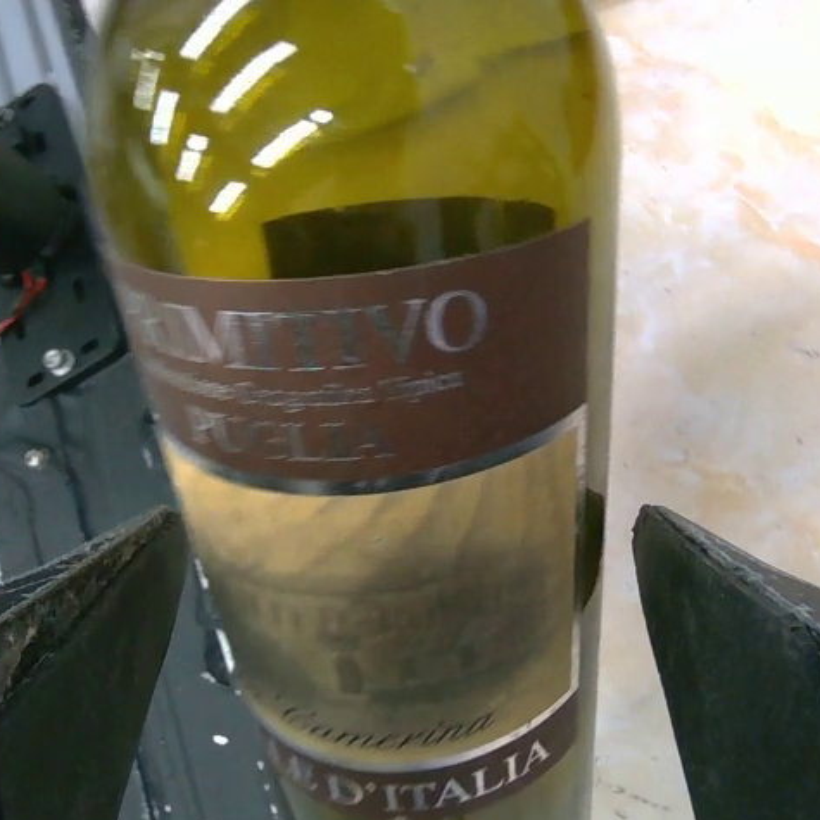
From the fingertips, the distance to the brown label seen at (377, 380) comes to 6.8cm.
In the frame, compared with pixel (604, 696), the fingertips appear higher.
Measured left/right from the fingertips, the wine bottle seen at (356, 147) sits 0.4cm to the left.
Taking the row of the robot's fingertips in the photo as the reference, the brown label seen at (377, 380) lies above it.
